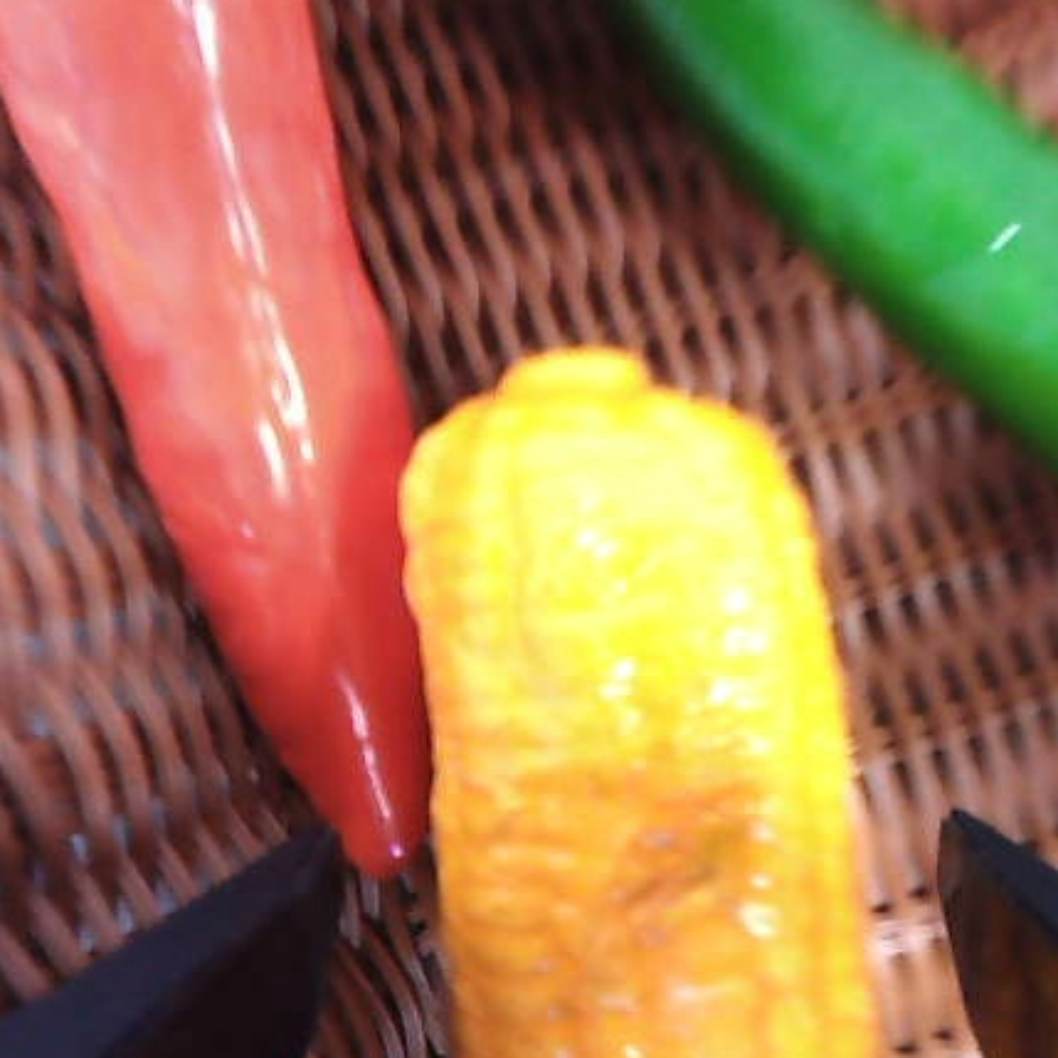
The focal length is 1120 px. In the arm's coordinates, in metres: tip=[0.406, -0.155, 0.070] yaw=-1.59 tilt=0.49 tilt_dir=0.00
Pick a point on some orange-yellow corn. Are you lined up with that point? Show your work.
Orange-yellow corn: at (630, 802)
Where the gripper would land: (654, 847)
Offset right in the picture: about -0.003 m
Offset up in the picture: about 0.006 m
Picture right, in the arm's axes = (cos(yaw), sin(yaw)) = (cos(-1.59), sin(-1.59)) = (-0.019, -1.000)
Picture up, in the arm's axes = (-sin(yaw), cos(yaw)) = (1.000, -0.019)
Move = offset right * picture right + offset up * picture up = -0.003 * (-0.019, -1.000) + 0.006 * (1.000, -0.019) = (0.006, 0.003) m
Target = tip + move = (0.406, -0.155) + (0.006, 0.003) = (0.412, -0.152) m
Length of the move = sqrt(0.006^2 + 0.003^2) = 0.007 m
Lined up (within 0.02 m)? 0.007 < 0.02, so yes
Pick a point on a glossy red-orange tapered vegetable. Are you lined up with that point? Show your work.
Glossy red-orange tapered vegetable: at (235, 383)
Where the gripper would land: (654, 847)
Offset right in the picture: about -0.049 m
Offset up in the picture: about 0.054 m
Picture right, in the arm's axes = (cos(yaw), sin(yaw)) = (cos(-1.59), sin(-1.59)) = (-0.019, -1.000)
Picture up, in the arm's axes = (-sin(yaw), cos(yaw)) = (1.000, -0.019)
Move = offset right * picture right + offset up * picture up = -0.049 * (-0.019, -1.000) + 0.054 * (1.000, -0.019) = (0.055, 0.048) m
Target = tip + move = (0.406, -0.155) + (0.055, 0.048) = (0.461, -0.107) m
Length of the move = sqrt(0.055^2 + 0.048^2) = 0.073 m
Lined up (within 0.02 m)? 0.073 >= 0.02, so no
